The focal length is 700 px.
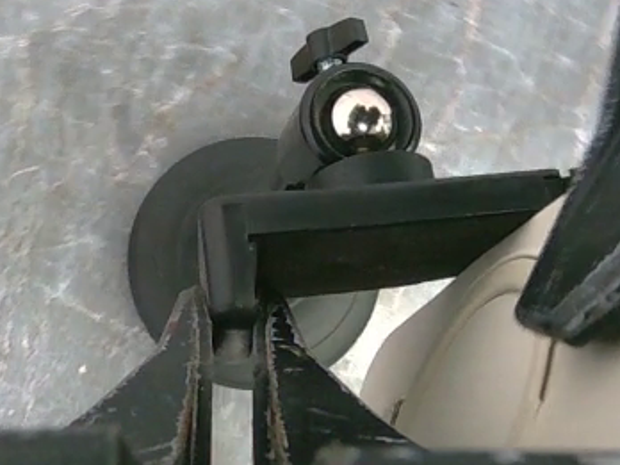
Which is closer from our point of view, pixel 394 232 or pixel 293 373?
pixel 293 373

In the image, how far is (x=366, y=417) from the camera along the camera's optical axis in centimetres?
8.4

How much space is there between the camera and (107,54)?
32.2 centimetres

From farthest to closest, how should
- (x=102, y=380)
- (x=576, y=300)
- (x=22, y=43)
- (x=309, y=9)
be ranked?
(x=309, y=9)
(x=22, y=43)
(x=102, y=380)
(x=576, y=300)

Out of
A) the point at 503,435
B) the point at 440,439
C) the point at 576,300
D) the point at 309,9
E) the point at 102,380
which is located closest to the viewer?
the point at 576,300

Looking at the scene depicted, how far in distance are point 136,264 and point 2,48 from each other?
122mm

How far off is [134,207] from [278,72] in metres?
0.10

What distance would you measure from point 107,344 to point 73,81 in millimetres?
123

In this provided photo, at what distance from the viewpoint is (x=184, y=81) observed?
326mm

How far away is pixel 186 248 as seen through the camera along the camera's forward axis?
0.30 m

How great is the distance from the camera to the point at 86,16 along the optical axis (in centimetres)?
32.3

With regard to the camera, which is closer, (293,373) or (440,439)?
(293,373)

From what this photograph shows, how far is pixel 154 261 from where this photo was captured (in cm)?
29.5

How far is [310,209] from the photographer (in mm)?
125

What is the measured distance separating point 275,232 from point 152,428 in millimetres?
51

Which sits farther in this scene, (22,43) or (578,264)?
(22,43)

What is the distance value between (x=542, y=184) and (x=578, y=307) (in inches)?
2.15

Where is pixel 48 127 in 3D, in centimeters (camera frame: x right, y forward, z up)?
(-11.9, 30.9, 4.8)

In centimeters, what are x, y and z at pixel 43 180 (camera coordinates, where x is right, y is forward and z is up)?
(-12.0, 30.4, 2.3)

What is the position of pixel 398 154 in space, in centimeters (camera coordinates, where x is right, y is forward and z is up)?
(1.8, 14.4, 1.6)

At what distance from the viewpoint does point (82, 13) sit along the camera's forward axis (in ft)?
1.06

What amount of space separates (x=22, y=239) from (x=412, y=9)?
221mm

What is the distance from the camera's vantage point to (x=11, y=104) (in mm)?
308
